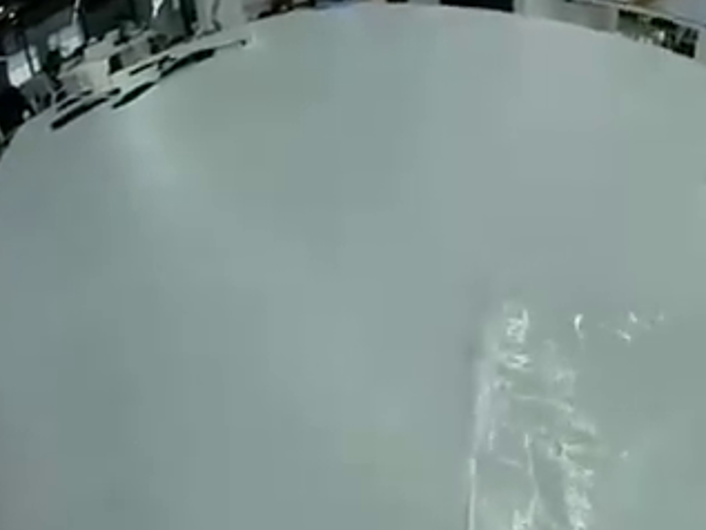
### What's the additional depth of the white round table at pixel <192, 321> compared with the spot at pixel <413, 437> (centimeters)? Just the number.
7.1

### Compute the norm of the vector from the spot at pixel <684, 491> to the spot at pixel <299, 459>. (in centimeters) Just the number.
13.8

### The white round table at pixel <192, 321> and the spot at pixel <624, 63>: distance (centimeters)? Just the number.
73.7

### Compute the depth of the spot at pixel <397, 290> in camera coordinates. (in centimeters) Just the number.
22.0

